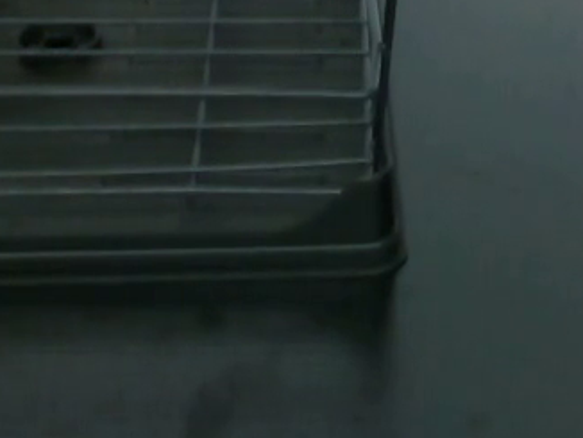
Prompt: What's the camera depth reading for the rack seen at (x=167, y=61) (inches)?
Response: Roughly 21 in.

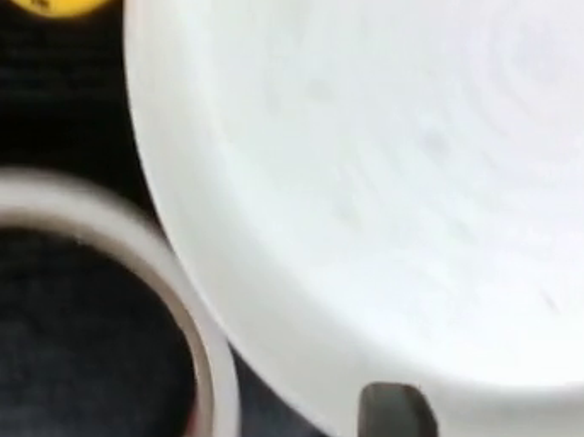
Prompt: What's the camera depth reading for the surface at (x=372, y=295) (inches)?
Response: Roughly 10 in.

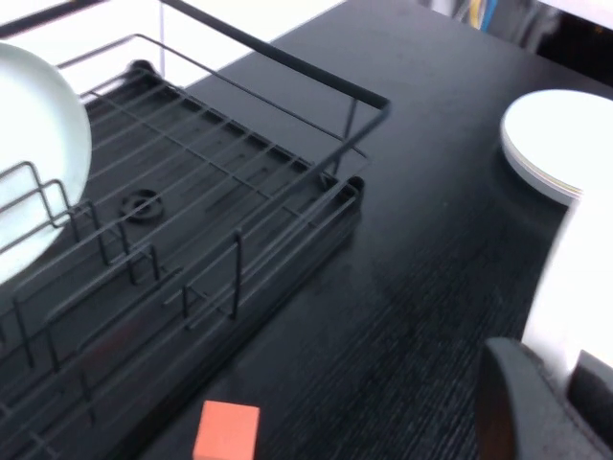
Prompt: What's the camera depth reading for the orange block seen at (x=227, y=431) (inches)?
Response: Roughly 15 in.

